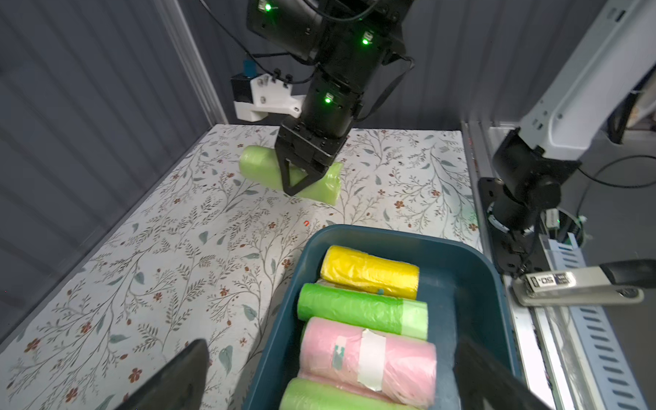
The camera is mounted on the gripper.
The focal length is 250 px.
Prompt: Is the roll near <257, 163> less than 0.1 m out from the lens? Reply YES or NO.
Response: NO

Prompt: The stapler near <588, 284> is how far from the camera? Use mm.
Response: 298 mm

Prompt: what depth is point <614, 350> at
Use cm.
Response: 29.1 cm

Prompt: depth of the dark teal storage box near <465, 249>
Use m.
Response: 0.322 m

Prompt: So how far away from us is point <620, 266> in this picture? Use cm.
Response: 29.6 cm

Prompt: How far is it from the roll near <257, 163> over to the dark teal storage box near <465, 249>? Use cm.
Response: 29.3 cm

